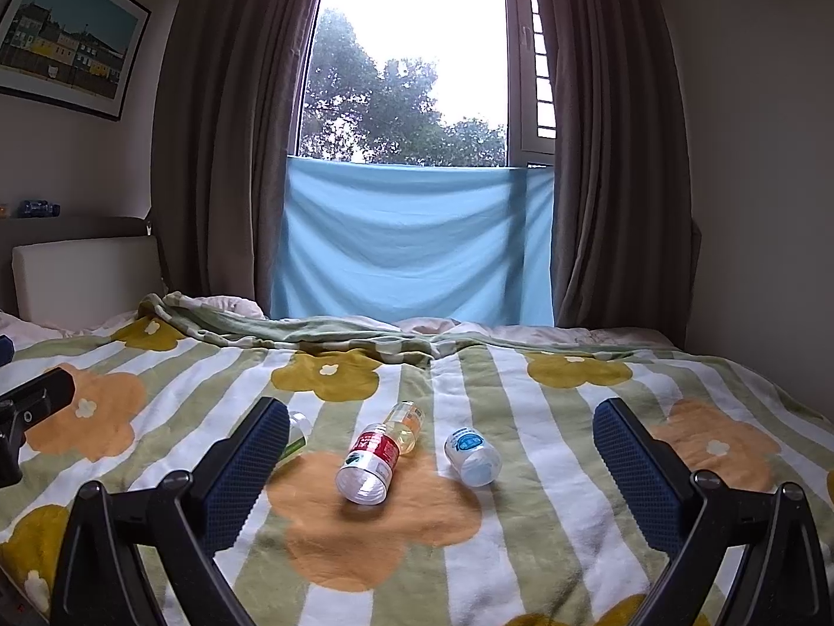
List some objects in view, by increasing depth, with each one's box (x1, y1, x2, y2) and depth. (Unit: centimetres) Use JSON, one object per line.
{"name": "white plastic bottle", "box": [335, 423, 401, 506], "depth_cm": 38.3}
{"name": "white plastic bottle", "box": [444, 427, 502, 487], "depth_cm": 41.8}
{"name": "white plastic bottle", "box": [275, 412, 312, 468], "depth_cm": 53.2}
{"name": "light blue cloth", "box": [272, 157, 554, 325], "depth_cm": 129.7}

